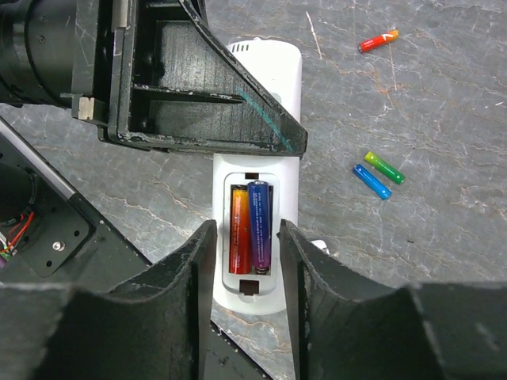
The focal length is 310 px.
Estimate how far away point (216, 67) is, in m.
0.14
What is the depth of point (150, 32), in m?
0.14
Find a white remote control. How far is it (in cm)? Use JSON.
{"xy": [277, 70], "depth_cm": 15.1}
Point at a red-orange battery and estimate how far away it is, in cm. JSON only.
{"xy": [240, 229], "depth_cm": 15.3}
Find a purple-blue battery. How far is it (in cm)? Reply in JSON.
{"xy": [261, 226], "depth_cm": 15.0}
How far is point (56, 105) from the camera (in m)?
0.17
